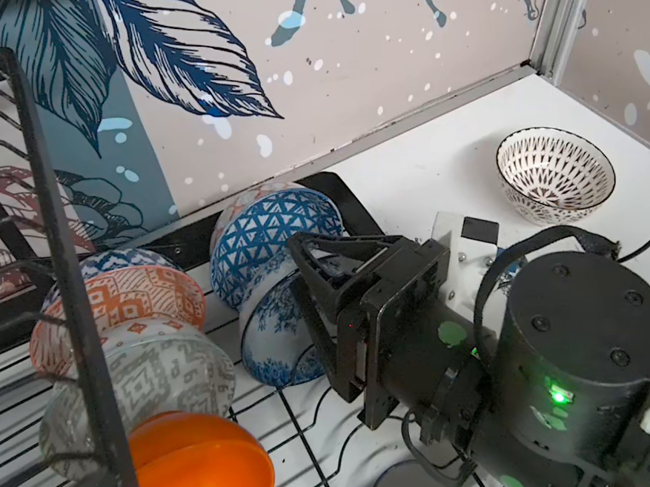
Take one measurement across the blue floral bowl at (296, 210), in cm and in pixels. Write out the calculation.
True size ≈ 10.7 cm
Edge pixels: (212, 280), (326, 197)
Size in pixels = √((326 - 212)² + (280 - 197)²) = 141 px
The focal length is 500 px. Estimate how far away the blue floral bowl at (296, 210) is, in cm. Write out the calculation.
Depth = focal length × true size / size in pixels = 500 × 10.7 / 141 = 37.9 cm
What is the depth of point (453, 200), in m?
0.549
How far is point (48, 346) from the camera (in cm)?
32.2
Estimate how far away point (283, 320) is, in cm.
37.6
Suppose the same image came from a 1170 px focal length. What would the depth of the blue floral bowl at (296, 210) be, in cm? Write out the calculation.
Depth = focal length × true size / size in pixels = 1170 × 10.7 / 141 = 88.8 cm
